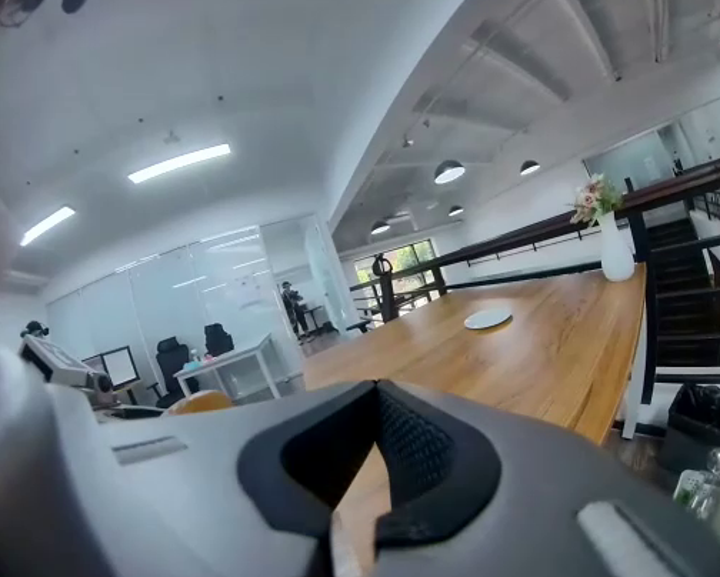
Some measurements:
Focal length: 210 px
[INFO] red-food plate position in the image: not found
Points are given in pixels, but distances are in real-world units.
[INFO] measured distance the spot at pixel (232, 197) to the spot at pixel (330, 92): 2.2 m
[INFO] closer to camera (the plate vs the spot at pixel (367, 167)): the plate
